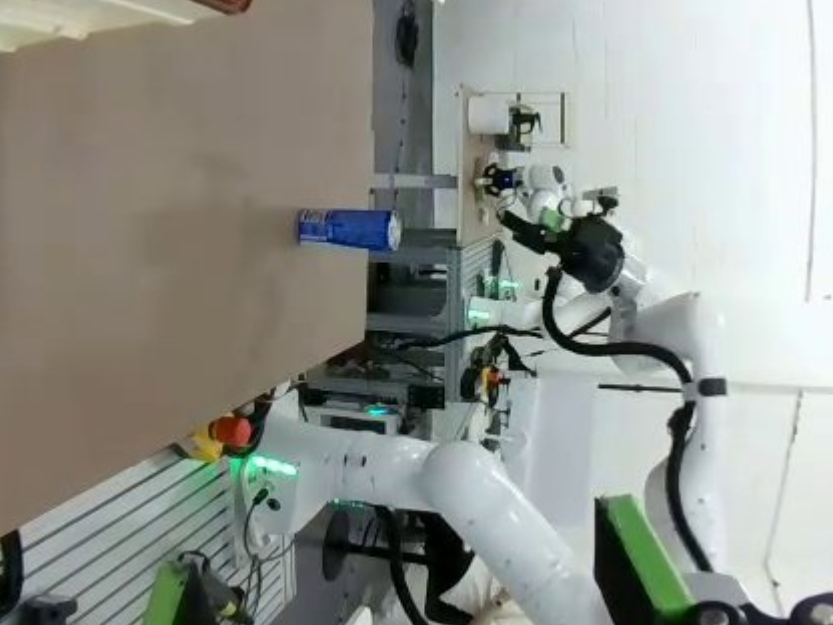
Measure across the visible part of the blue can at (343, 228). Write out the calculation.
Actual size ≈ 13.6 cm
Opposite edges: (298, 227), (400, 231)
Size in pixels = √((400 - 298)² + (231 - 227)²) = 102 px
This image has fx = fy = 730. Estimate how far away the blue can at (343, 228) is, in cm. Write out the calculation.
Depth = focal length · actual size / size in pixels = 730 · 13.6 / 102 = 97.3 cm
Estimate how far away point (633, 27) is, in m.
3.852
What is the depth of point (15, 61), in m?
0.466
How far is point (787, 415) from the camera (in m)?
3.789
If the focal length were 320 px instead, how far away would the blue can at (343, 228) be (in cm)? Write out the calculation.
Depth = focal length · actual size / size in pixels = 320 · 13.6 / 102 = 42.7 cm
